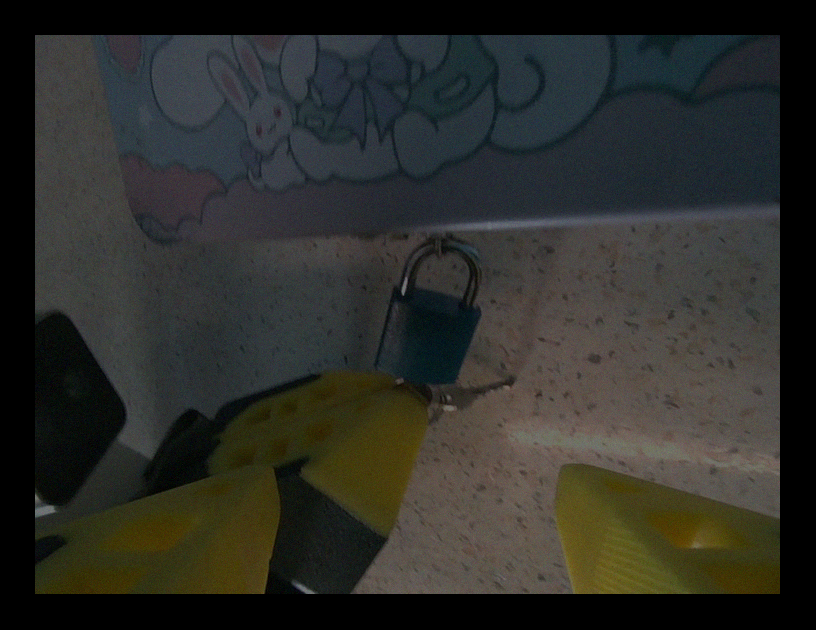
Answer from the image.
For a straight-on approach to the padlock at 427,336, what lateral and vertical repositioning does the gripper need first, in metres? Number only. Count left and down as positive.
(-0.003, -0.014)
